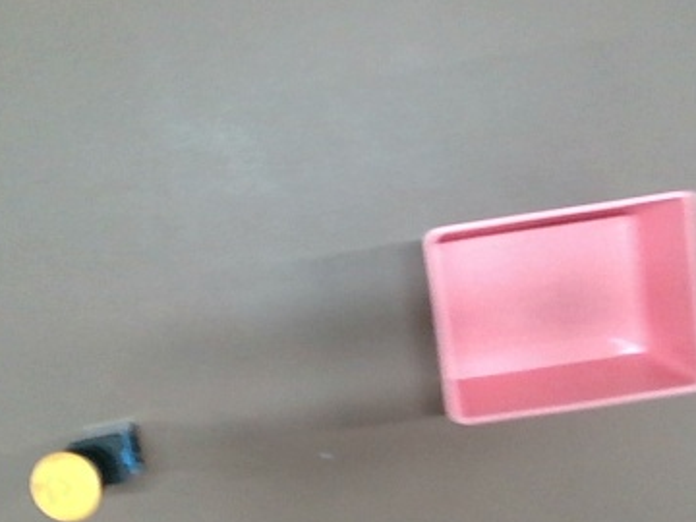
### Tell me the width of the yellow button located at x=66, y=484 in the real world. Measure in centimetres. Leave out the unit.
4.0

